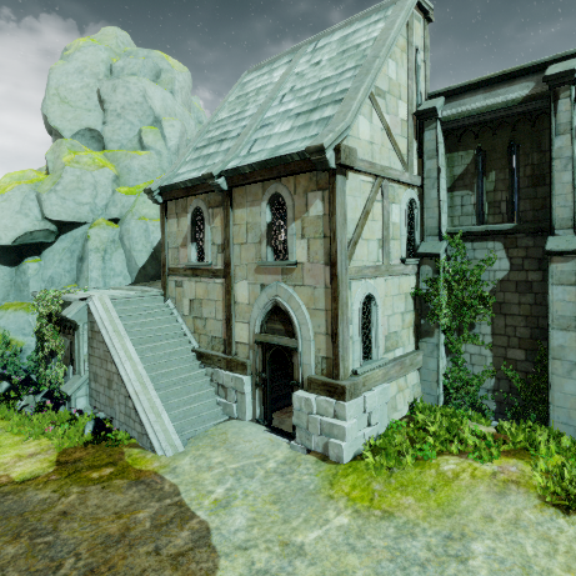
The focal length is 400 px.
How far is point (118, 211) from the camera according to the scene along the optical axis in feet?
67.3

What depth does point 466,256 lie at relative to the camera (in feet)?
38.9

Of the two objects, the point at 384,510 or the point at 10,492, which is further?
the point at 10,492

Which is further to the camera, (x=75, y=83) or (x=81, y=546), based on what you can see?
(x=75, y=83)

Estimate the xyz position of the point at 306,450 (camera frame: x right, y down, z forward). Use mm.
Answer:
(529, 3998, 10351)

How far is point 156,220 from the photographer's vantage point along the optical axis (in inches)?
805

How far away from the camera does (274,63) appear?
1603 centimetres

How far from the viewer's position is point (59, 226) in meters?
20.4

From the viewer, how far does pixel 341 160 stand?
9.13m

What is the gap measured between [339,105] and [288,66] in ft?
18.5

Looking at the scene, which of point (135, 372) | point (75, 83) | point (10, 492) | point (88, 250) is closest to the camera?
point (10, 492)

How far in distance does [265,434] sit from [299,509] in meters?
3.36

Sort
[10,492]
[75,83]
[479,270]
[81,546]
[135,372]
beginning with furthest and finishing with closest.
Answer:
[75,83], [135,372], [479,270], [10,492], [81,546]

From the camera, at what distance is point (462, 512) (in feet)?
25.1

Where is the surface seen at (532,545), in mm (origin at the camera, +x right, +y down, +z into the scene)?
(4133, 4293, 6669)

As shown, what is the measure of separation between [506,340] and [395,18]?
1018 centimetres

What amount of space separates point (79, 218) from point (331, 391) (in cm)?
1624

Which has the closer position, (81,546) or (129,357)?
(81,546)

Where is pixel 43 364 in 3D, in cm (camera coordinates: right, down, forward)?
(-992, 301, 1798)

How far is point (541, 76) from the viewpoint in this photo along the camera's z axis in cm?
990

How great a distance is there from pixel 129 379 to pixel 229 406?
296 cm

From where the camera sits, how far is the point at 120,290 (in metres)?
18.0

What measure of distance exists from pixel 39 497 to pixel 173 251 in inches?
323
